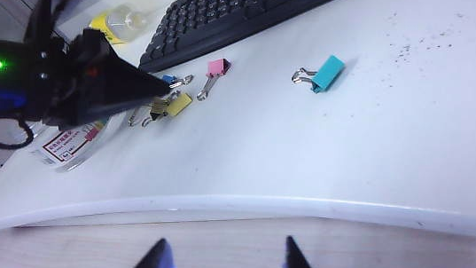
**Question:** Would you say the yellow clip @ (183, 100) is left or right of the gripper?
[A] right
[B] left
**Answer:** B

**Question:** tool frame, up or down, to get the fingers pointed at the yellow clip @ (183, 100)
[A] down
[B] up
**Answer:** A

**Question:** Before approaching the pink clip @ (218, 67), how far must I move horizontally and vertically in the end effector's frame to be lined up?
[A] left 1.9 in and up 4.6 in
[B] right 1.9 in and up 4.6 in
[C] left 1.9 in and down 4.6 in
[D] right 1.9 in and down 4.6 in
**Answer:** C

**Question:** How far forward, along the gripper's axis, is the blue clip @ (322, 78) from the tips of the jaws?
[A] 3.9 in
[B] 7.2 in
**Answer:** B

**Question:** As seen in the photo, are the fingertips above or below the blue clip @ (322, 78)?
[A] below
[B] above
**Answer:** A

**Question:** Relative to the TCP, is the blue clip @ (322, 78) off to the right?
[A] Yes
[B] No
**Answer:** A

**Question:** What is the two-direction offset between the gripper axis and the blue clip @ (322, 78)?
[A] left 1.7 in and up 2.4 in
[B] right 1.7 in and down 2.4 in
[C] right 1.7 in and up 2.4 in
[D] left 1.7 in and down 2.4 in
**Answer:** B

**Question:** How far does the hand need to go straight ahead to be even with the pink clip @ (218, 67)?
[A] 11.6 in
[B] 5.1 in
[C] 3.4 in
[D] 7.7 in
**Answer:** A

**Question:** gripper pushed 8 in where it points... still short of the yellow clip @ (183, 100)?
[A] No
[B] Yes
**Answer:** B

